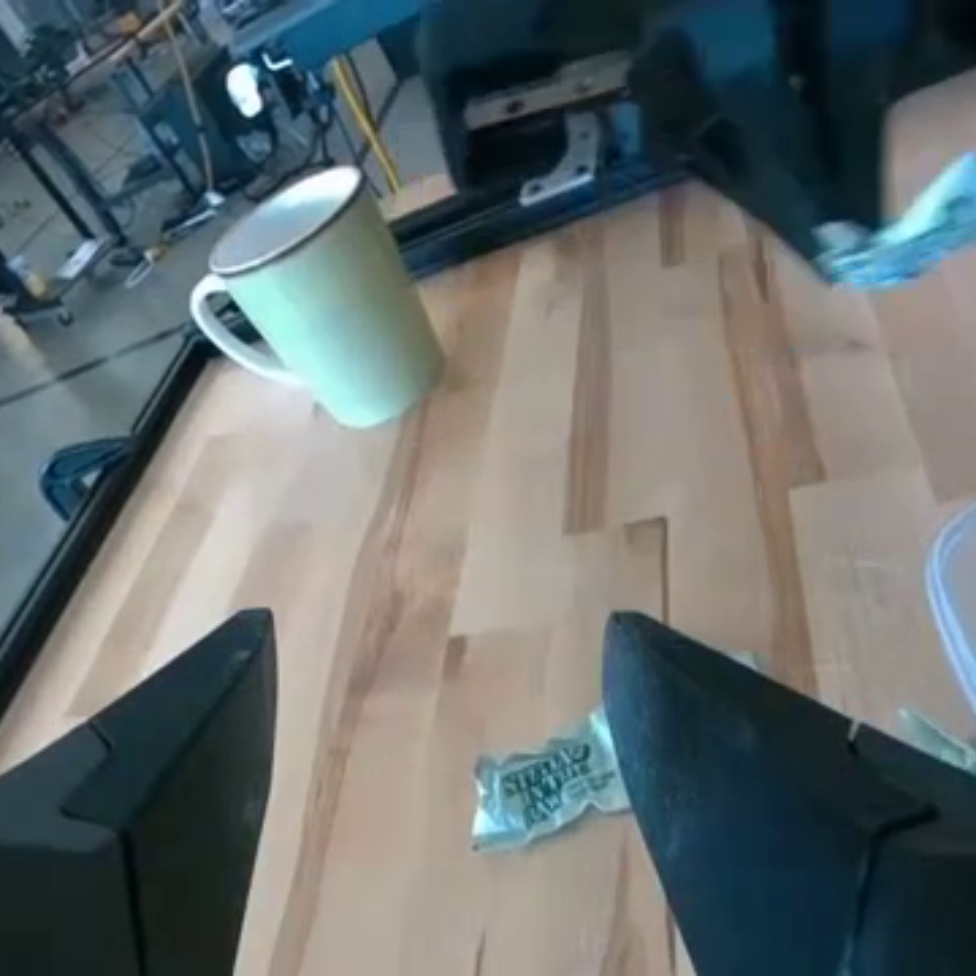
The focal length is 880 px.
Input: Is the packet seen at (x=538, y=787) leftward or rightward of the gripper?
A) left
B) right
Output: B
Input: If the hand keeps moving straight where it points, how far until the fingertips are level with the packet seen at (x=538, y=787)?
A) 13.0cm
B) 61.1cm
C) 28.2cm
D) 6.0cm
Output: A
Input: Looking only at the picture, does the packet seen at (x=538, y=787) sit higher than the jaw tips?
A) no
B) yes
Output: A
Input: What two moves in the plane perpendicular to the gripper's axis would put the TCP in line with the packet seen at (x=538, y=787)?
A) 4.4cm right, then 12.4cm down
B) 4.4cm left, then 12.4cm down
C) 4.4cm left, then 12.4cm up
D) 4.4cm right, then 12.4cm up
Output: A
